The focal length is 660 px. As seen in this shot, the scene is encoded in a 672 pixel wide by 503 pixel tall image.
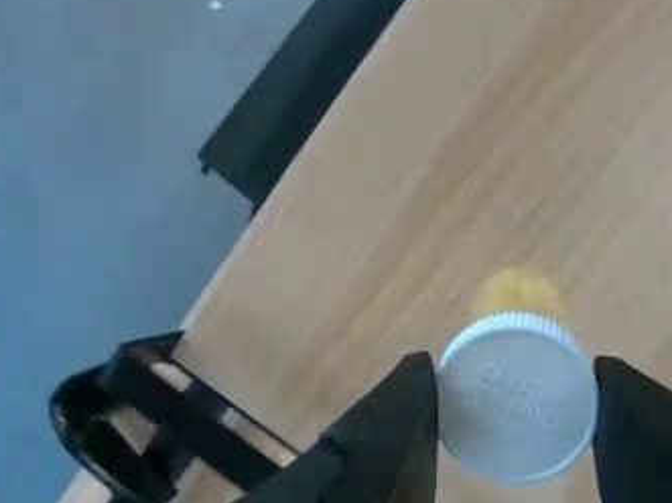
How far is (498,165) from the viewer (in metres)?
0.182

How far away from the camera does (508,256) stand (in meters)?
0.181

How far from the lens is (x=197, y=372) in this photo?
0.205m

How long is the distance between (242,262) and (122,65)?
87.2 cm

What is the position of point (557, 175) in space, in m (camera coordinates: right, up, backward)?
(0.062, 0.022, -0.178)

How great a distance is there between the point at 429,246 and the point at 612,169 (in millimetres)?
56

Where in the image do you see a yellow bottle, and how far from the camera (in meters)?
(518, 392), 0.095 meters

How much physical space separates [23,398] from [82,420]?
2.448ft

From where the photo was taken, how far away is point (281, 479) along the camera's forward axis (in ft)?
0.220

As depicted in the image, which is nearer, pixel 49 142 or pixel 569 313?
pixel 569 313

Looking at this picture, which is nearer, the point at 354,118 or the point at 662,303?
the point at 662,303

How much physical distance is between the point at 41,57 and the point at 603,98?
1.004m

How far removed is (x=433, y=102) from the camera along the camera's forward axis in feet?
0.614

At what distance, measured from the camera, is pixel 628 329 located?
17.2 centimetres

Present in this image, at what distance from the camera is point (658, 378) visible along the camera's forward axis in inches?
6.70

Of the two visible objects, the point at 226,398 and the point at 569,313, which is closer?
the point at 569,313

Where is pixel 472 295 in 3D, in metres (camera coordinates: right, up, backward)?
(0.038, -0.012, -0.183)

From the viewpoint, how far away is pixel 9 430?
3.364ft
